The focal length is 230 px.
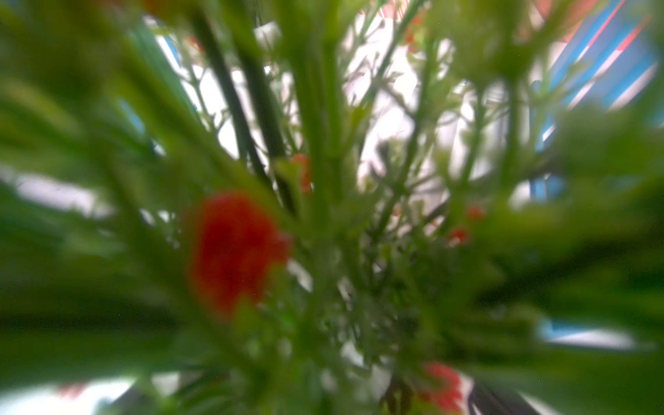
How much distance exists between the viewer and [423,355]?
0.08m

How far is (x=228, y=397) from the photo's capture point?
0.07 metres

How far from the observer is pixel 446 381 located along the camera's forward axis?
0.07 meters

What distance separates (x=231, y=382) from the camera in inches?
2.89

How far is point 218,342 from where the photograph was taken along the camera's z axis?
72mm

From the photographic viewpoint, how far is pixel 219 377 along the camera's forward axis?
7.1 centimetres
